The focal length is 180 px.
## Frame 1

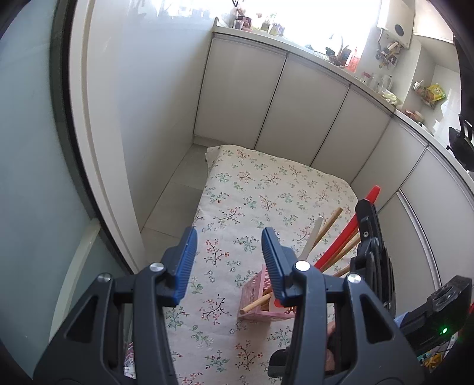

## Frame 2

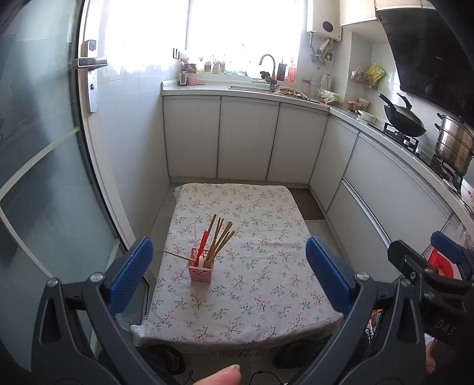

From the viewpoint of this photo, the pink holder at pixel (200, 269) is 46 cm away.
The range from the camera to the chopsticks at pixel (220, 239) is 50 cm.
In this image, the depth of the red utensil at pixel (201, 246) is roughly 49 cm.
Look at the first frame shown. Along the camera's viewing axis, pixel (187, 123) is 88 cm out.
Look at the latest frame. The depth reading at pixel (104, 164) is 38 cm.
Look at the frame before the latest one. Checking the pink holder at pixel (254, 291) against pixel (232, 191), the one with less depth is the pink holder at pixel (254, 291).
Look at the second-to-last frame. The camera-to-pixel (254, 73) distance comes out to 79 cm.
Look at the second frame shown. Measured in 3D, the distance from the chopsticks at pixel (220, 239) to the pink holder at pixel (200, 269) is 10 cm.
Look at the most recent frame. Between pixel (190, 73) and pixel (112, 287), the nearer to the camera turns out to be pixel (112, 287).
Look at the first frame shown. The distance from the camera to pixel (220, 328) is 23 cm.
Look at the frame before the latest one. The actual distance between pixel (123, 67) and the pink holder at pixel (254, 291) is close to 46 cm.
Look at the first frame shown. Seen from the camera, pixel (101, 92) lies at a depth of 12 cm.
